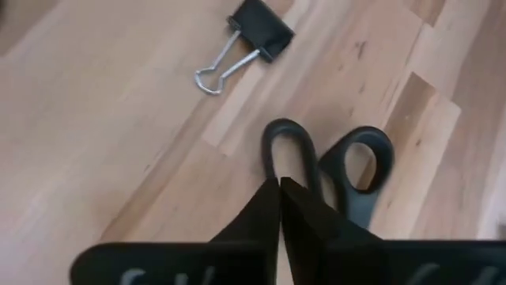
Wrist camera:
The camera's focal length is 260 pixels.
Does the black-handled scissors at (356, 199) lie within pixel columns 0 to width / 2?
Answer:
no
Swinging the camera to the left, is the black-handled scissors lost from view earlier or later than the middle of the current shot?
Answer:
earlier
